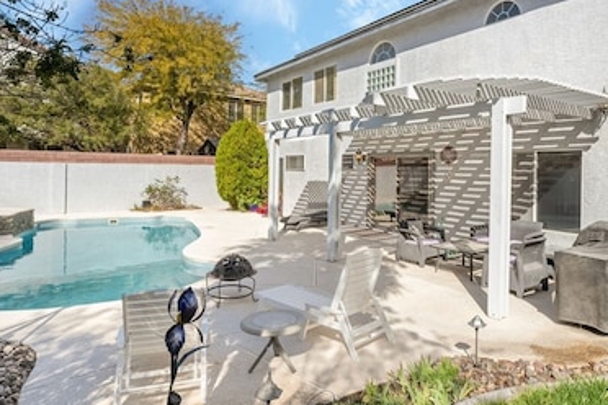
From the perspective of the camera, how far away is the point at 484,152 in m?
12.9

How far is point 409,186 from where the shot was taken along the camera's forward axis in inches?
643

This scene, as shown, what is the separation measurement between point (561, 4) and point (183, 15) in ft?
92.5

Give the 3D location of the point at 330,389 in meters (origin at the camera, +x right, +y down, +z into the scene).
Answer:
(0.37, 2.15, 5.37)

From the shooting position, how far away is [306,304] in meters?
6.89

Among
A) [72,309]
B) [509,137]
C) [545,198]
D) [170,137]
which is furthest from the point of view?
[170,137]

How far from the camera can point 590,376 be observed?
507 centimetres

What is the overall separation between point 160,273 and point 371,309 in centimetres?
791

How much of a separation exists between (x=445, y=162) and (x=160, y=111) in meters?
23.8

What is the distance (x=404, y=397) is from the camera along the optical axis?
4813 mm

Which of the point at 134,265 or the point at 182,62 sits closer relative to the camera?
the point at 134,265

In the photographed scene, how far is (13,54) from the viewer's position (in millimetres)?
4737

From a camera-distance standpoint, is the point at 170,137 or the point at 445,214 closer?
the point at 445,214

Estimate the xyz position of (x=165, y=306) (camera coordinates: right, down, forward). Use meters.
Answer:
(-1.54, 1.18, 5.61)

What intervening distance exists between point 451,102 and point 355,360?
5.69 metres

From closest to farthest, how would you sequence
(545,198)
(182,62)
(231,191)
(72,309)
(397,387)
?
(397,387)
(72,309)
(545,198)
(231,191)
(182,62)

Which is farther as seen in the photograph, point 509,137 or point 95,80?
point 95,80

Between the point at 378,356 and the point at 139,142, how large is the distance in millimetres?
31698

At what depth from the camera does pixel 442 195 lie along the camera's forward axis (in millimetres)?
14450

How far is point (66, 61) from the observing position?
453 cm

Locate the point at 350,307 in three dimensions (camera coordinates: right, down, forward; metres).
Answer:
(0.72, 1.49, 6.47)

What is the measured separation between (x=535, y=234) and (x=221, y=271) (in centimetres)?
659

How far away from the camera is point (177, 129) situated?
37.5 metres
